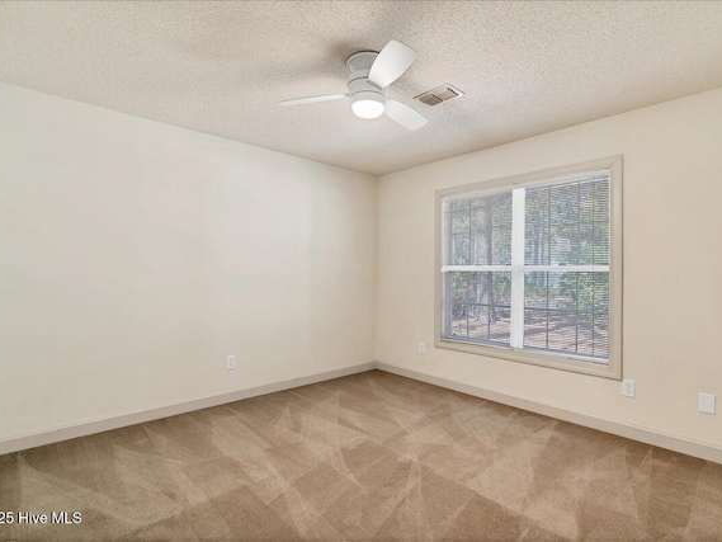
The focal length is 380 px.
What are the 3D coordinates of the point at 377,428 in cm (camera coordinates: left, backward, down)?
(-14, -311, 127)

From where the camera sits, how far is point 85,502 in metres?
2.13

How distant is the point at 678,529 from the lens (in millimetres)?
1850

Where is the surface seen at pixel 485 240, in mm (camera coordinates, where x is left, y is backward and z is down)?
(-1295, -3954, -317)

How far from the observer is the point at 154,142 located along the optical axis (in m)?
3.31

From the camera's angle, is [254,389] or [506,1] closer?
[506,1]

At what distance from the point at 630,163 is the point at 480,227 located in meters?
1.42

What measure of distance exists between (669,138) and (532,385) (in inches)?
88.7

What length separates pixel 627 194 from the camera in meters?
2.92

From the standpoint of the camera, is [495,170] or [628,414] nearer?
[628,414]

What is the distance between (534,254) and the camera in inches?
139

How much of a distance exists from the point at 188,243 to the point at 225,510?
228 cm

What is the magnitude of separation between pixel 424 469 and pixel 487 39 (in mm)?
2562

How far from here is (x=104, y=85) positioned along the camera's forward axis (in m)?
2.69

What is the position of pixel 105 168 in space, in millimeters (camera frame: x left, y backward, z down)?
(2004, -3087, -810)

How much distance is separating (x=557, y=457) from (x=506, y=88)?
100.0 inches

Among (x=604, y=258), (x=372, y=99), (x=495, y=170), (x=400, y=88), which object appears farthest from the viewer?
(x=495, y=170)

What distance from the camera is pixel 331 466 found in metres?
2.49

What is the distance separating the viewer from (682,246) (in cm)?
267

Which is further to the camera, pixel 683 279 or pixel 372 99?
pixel 683 279

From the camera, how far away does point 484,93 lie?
2681mm

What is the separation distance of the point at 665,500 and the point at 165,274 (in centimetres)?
383

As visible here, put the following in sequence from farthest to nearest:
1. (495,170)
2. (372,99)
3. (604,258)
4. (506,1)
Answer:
(495,170), (604,258), (372,99), (506,1)
